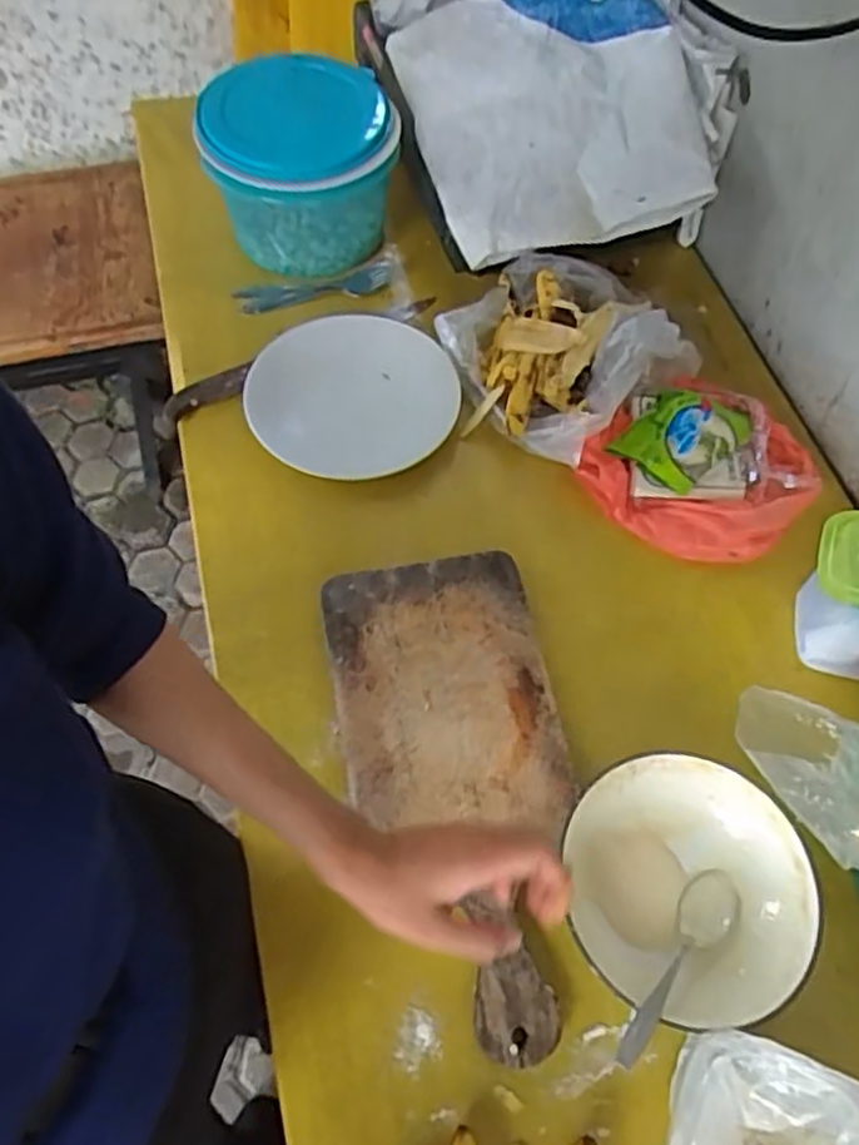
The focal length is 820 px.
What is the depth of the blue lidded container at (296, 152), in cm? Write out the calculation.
Endpoints: (296, 53), (296, 277)
True size: about 23.9 cm
Size in pixels = 277 - 53 = 224 px
Depth = focal length * true size / size in pixels = 820 * 23.9 / 224 = 87.5 cm
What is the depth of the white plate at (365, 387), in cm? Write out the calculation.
Endpoints: (242, 397), (462, 397)
True size: about 20.9 cm
Size in pixels = 462 - 242 = 220 px
Depth = focal length * true size / size in pixels = 820 * 20.9 / 220 = 77.9 cm
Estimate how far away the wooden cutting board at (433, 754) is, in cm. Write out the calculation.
Endpoints: (414, 563), (530, 1067)
True size: about 38.9 cm
Size in pixels = sqrt((530 - 414)^2 + (1067 - 563)^2) = 517 px
Depth = focal length * true size / size in pixels = 820 * 38.9 / 517 = 61.7 cm
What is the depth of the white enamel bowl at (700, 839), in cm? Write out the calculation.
Endpoints: (688, 755), (688, 1030)
True size: about 19.0 cm
Size in pixels = 1030 - 755 = 275 px
Depth = focal length * true size / size in pixels = 820 * 19.0 / 275 = 56.7 cm
